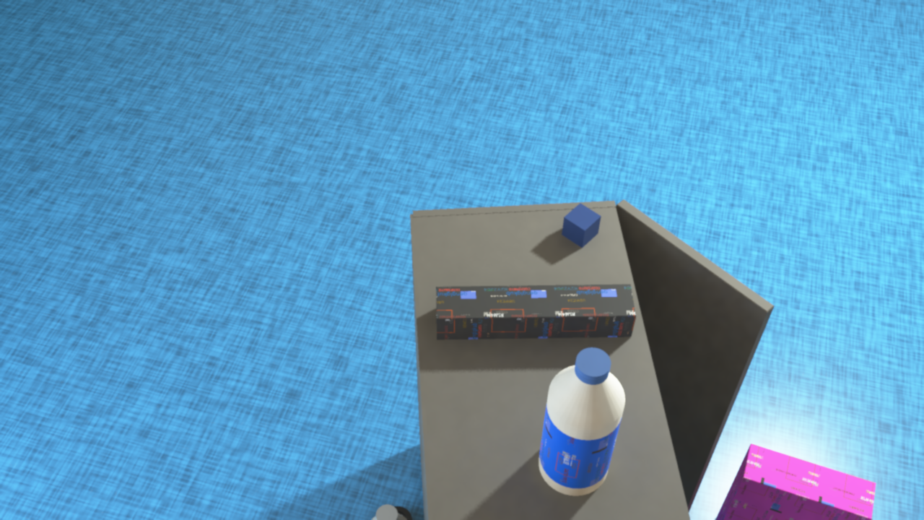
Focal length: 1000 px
1. Which is closer to where the photo was taken from, the cube @ (581, 225) or the bottle @ (581, 425)?
A: the bottle B: the cube
A
2. how far is the box @ (535, 311) from the cube @ (581, 225) in real life
A: 22 centimetres B: 34 centimetres C: 14 centimetres D: 51 centimetres
C
3. Pick the farther one: the box @ (535, 311) or the surface at (754, 516).
A: the box @ (535, 311) B: the surface at (754, 516)
B
4. How much larger is the depth of the surface at (907, 220) than that of the surface at (559, 399)?
A: 109 centimetres B: 155 centimetres
A
5. Estimate the real-world distance between the bottle @ (581, 425) and the surface at (403, 508).
A: 124 centimetres B: 74 centimetres
B
6. distance camera the surface at (694, 267)
A: 765 centimetres B: 118 centimetres C: 410 centimetres D: 220 centimetres
B
7. Compare the depth of the surface at (403, 508) and the surface at (649, 316). Which is farther?
A: the surface at (649, 316) B: the surface at (403, 508)
B
